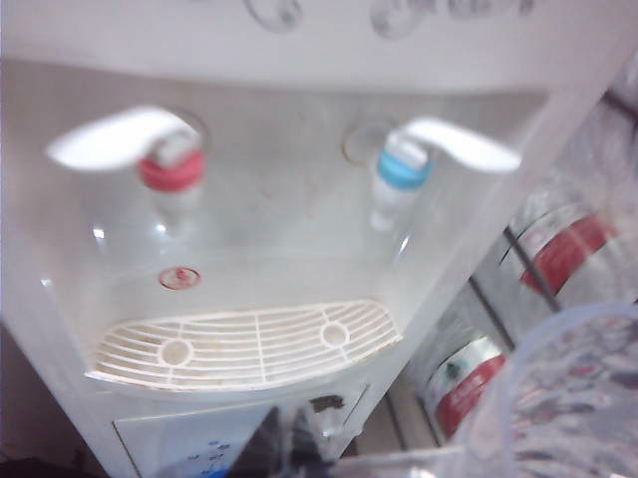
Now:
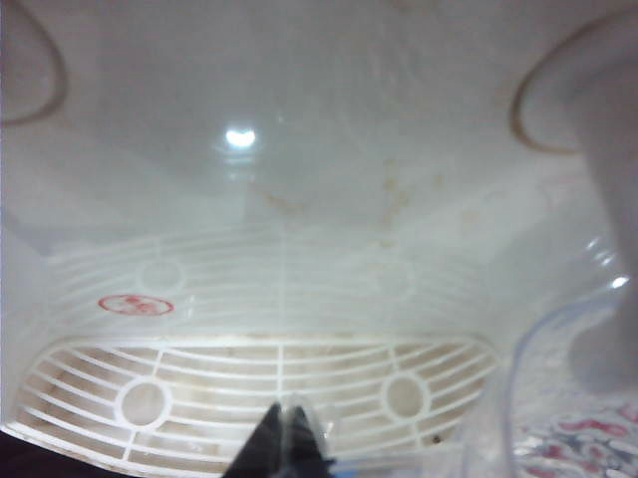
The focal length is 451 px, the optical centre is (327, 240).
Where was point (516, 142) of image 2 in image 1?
[346, 160]
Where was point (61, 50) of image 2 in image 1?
[208, 135]
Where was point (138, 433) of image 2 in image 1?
[174, 369]
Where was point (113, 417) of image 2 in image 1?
[157, 362]
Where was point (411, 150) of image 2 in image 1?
[312, 165]
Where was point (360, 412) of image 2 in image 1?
[308, 345]
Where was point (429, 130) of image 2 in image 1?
[317, 157]
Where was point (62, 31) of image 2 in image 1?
[211, 130]
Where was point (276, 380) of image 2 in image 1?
[256, 333]
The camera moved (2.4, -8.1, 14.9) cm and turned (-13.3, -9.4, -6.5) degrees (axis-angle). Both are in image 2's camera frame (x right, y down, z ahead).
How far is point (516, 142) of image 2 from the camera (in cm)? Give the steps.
Same point in image 1: (346, 160)
Lens distortion: small
With the camera's turn undone = (346, 160) rotated by (13.3, 9.4, 6.5) degrees = (442, 49)
Parallax in y = 49 - 142 = -93 px
Pixels from centre = 49 - 240 = -191 px
Depth = (focal length * move down - pixels from centre * move ahead) / parallax = (451 * (-8.1) - (-191) * 14.9) / (-93) = (-3653.1 - (-2845.9)) / (-93) = -807.2 / (-93) = 8.7 cm
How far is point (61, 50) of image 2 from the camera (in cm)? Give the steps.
Same point in image 1: (208, 135)
Lens distortion: small
With the camera's turn undone = (208, 135) rotated by (13.3, 9.4, 6.5) degrees = (297, 11)
Parallax in x = 297 - 61 = 236 px
Pixels from centre = 297 - 327 = -30 px
Depth = (focal length * move right - pixels from centre * move ahead) / parallax = (451 * 2.4 - (-30) * 14.9) / 236 = (1082.4 - (-447)) / 236 = 1529.4 / 236 = 6.5 cm
